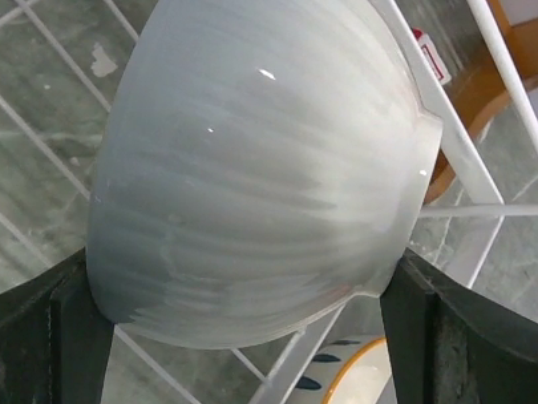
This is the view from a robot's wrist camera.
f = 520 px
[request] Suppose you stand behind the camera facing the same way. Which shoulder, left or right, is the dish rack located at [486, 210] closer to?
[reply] right
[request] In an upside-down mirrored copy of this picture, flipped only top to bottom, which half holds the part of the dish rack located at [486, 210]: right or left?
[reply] right
